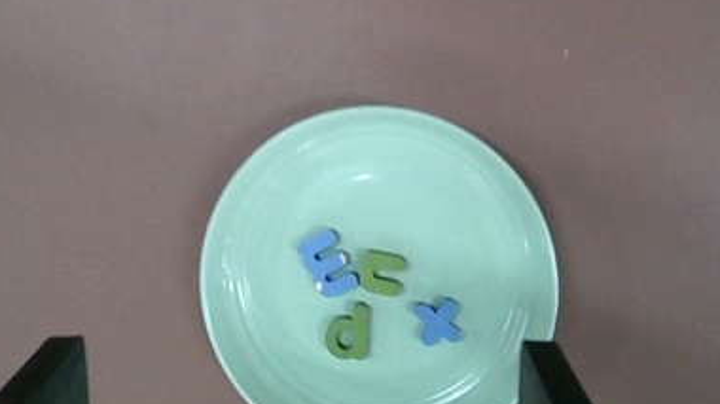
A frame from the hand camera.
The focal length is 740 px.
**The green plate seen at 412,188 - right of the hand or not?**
Yes

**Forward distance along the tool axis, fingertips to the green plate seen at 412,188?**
265 millimeters

